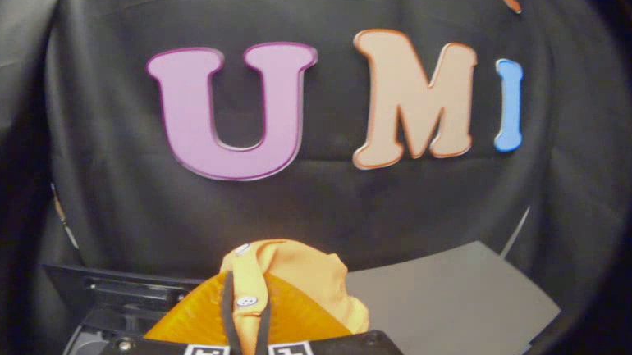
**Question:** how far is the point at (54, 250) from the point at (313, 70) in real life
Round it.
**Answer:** 67 centimeters

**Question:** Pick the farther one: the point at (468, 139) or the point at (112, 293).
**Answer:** the point at (468, 139)

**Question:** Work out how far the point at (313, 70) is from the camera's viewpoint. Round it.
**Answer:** 44 centimeters

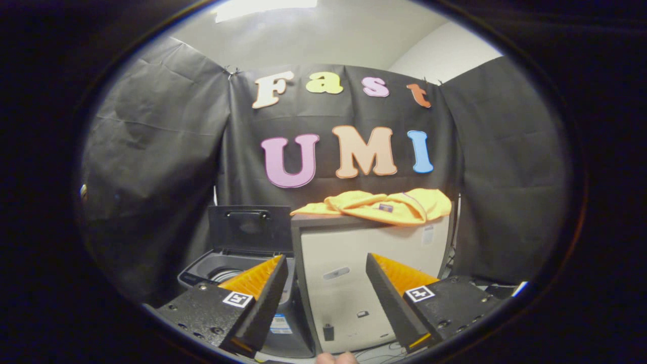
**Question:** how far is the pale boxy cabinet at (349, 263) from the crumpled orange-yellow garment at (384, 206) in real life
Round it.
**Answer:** 14 centimeters

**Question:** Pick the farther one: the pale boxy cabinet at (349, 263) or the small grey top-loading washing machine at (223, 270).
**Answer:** the small grey top-loading washing machine

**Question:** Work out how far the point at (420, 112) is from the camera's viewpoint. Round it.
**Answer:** 83 centimeters

